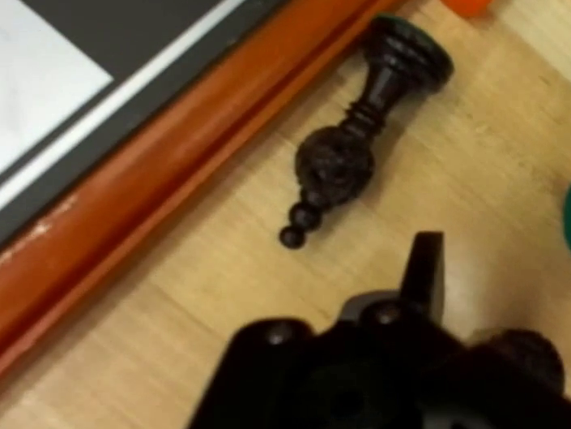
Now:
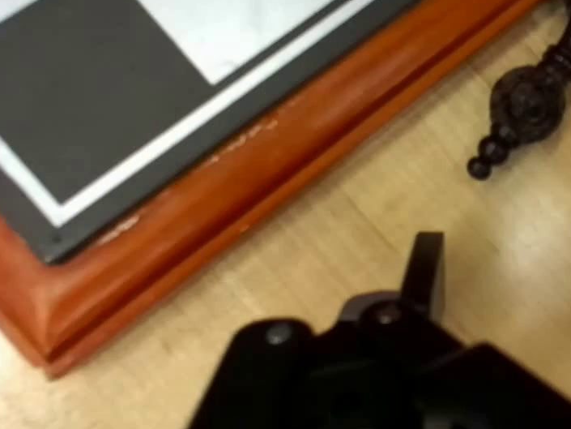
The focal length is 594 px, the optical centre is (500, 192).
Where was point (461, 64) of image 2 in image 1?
[262, 133]
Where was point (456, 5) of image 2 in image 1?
[243, 76]
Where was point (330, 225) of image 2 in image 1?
[139, 321]
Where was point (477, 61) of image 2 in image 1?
[283, 126]
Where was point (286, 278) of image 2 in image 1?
[95, 386]
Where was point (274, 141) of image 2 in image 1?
[51, 248]
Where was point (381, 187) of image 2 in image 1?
[192, 272]
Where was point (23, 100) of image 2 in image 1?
out of view
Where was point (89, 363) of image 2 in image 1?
out of view
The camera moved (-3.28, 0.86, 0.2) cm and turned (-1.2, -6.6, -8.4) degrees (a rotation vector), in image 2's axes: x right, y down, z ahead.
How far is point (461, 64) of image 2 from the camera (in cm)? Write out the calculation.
Same point in image 1: (262, 133)
Lens distortion: small
Corrected for the turn = (262, 133) rotated by (1.2, 6.6, 8.4) degrees = (349, 95)
Parallax in x = 349 − 461 = -112 px
Pixels from centre = 349 − 500 = -151 px
Depth = (focal length × move right − pixels from centre × move ahead) ÷ parallax = (594 × (-3.28) − (-151) × 0.2) ÷ (-112) = (-1948.32 − (-30.2)) ÷ (-112) = -1918.12 ÷ (-112) = 17.1 cm
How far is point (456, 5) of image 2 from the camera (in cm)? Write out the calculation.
Same point in image 1: (243, 76)
Lens distortion: small
Corrected for the turn = (243, 76) rotated by (1.2, 6.6, 8.4) degrees = (339, 38)
Parallax in x = 339 − 456 = -117 px
Pixels from centre = 339 − 500 = -161 px
Depth = (focal length × move right − pixels from centre × move ahead) ÷ parallax = (594 × (-3.28) − (-161) × 0.2) ÷ (-117) = (-1948.32 − (-32.2)) ÷ (-117) = -1916.12 ÷ (-117) = 16.4 cm
